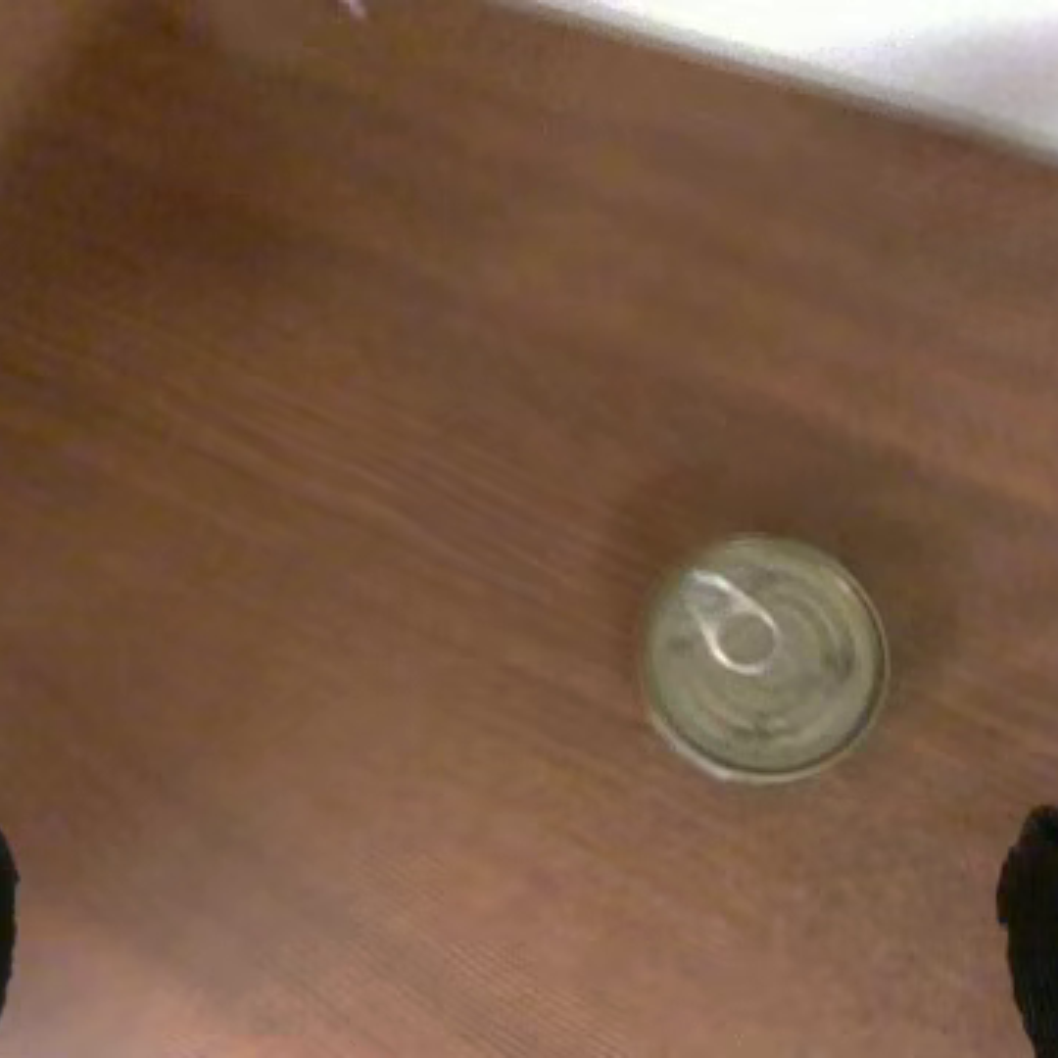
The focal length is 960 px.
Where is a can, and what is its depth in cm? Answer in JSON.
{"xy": [762, 636], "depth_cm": 29.5}
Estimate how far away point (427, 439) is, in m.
0.37
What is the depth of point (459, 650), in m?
0.34
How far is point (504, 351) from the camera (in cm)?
37.8
